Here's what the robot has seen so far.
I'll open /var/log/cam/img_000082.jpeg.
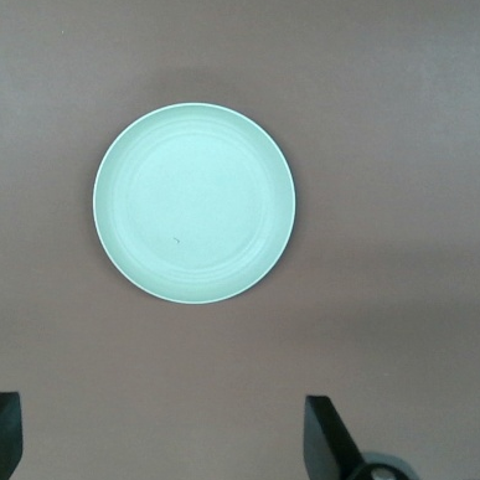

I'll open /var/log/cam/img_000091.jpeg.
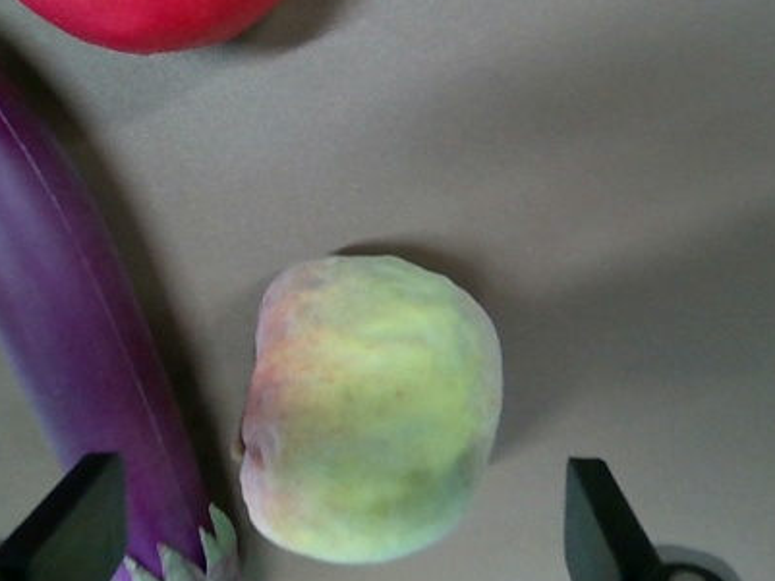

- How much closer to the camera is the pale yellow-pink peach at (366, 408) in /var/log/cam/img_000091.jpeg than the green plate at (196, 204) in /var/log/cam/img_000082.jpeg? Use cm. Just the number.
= 38.7
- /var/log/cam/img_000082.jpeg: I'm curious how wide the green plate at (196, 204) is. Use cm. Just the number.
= 22.6
